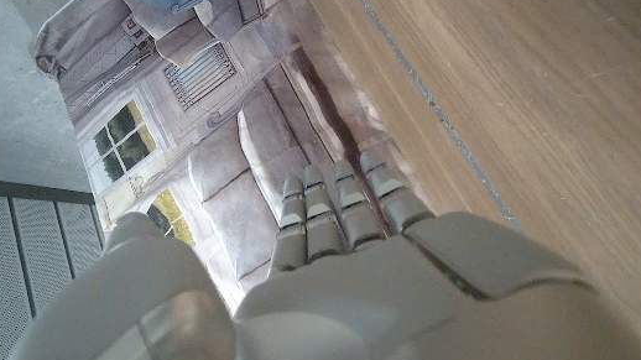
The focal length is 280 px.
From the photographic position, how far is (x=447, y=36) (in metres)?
0.263

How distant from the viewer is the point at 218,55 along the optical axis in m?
0.761

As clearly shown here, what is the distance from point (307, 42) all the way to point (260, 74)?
13.5 centimetres

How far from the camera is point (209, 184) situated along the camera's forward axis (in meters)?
0.618

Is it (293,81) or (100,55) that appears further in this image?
(100,55)

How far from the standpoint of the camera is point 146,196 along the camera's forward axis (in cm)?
66.6

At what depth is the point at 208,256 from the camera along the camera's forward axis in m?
0.619

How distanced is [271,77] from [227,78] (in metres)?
0.171

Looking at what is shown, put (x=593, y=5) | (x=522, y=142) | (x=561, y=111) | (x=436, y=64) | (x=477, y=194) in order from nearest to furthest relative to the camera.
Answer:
(x=593, y=5)
(x=561, y=111)
(x=522, y=142)
(x=436, y=64)
(x=477, y=194)

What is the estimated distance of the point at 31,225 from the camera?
1161 millimetres

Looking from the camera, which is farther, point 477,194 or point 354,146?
point 354,146

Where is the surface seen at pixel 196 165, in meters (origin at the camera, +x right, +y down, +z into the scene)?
(-0.297, -0.032, 0.636)

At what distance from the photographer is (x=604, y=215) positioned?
7.88 inches

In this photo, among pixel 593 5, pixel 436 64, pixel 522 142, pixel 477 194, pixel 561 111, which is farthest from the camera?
pixel 477 194

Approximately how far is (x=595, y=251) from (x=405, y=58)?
0.257m

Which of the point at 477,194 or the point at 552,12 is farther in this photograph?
the point at 477,194

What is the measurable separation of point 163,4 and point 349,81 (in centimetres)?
61.1

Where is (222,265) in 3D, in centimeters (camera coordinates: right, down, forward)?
(-22.7, 18.0, 61.0)

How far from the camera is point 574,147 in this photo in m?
0.195

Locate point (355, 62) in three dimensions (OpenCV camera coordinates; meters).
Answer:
(0.070, -0.224, 0.596)

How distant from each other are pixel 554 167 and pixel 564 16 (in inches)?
4.02

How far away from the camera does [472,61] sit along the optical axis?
0.249 metres

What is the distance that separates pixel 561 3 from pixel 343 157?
454 mm
